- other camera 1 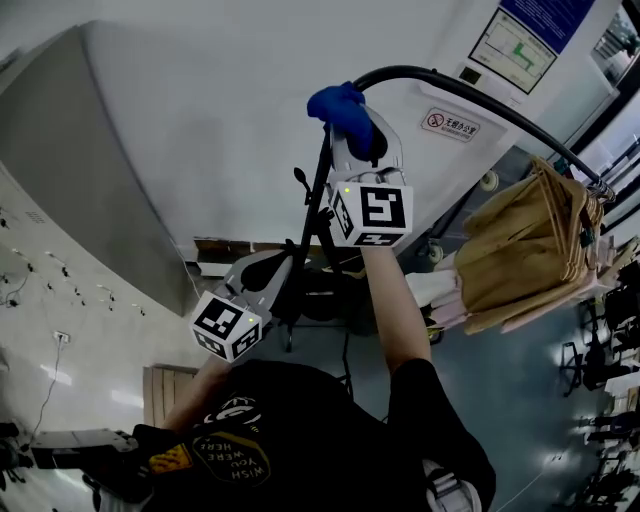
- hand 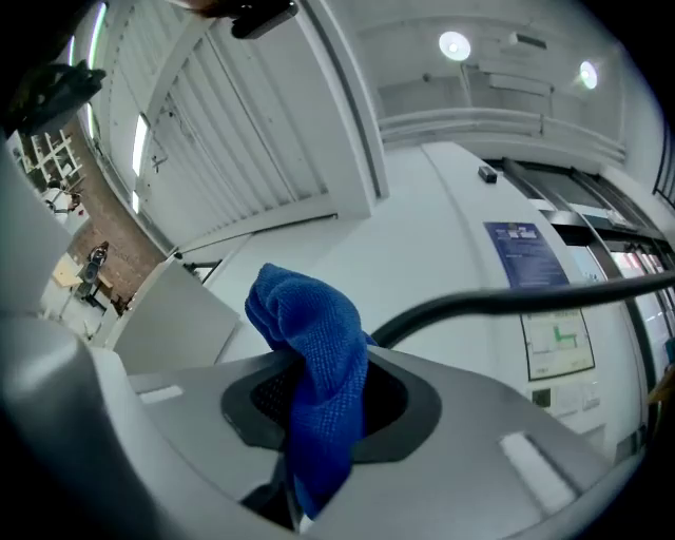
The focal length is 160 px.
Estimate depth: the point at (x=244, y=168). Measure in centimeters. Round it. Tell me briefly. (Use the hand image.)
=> Close to 123 centimetres.
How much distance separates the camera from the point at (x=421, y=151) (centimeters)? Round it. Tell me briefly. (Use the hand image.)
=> 173 centimetres from the camera.
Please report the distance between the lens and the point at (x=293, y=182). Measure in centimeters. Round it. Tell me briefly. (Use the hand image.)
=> Somewhere near 125 centimetres.
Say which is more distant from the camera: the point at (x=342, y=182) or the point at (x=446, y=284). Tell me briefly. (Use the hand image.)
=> The farther one is the point at (x=342, y=182).
